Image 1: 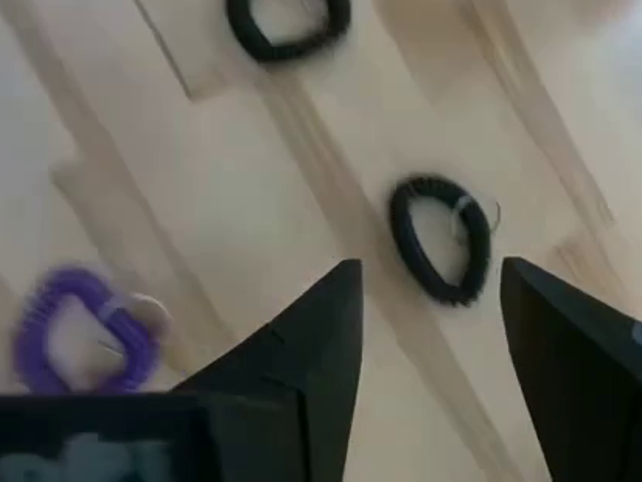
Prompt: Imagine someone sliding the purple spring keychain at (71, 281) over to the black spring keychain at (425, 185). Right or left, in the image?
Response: Right

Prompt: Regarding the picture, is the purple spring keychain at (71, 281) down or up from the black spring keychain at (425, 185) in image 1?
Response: Down

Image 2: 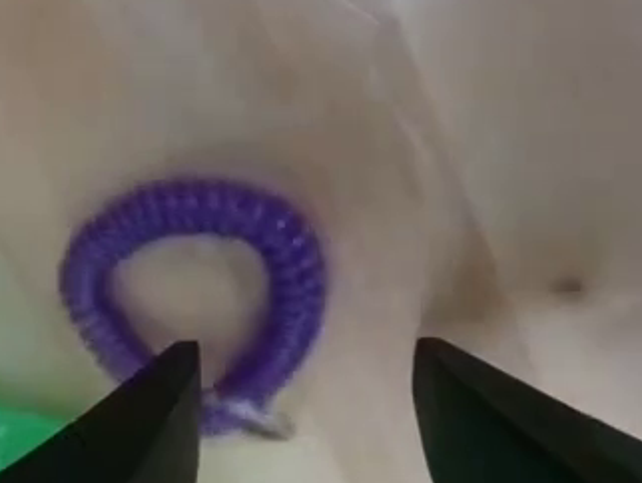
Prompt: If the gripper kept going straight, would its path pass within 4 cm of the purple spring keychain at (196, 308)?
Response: Yes

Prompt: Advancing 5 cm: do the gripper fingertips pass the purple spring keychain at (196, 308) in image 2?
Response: Yes

